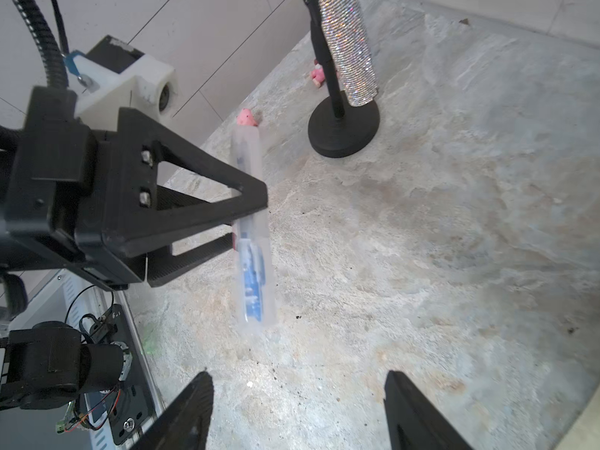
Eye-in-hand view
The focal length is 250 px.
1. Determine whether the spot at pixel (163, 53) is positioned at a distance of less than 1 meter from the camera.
Yes.
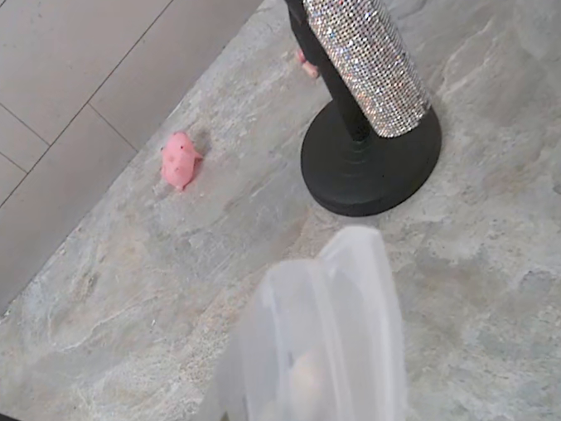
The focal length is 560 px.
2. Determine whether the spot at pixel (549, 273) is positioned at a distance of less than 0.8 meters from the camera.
Yes.
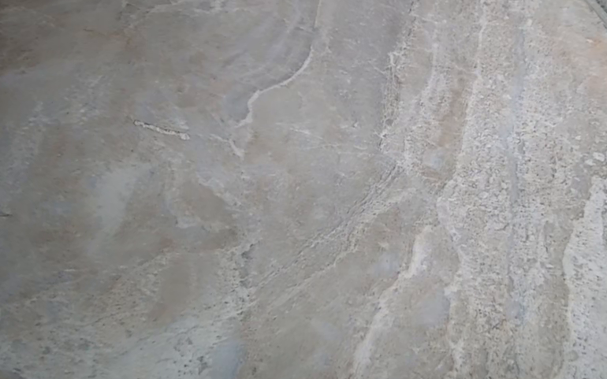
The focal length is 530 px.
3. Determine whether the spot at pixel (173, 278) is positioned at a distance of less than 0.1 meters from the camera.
No.
